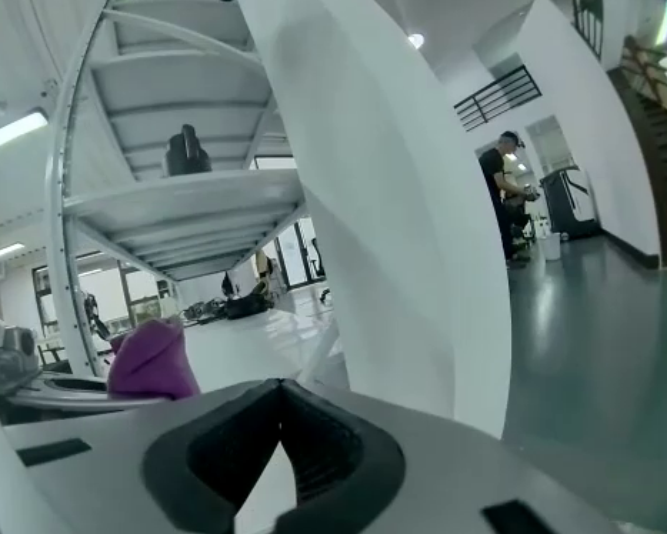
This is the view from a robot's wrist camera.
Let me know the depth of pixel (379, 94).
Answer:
~214 mm
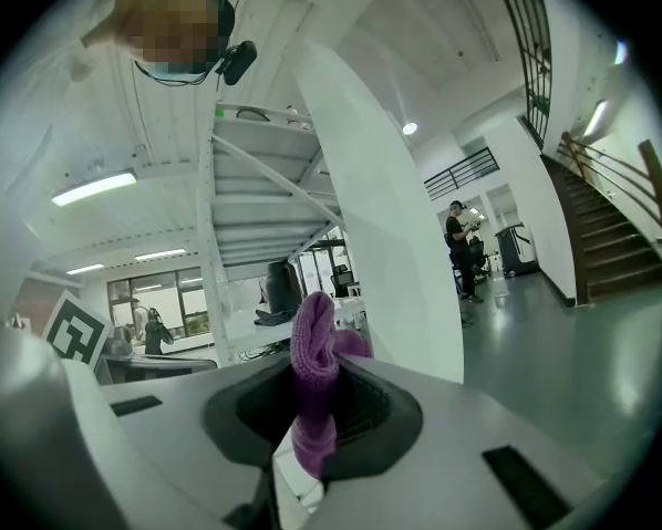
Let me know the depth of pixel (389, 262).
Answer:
~436 mm
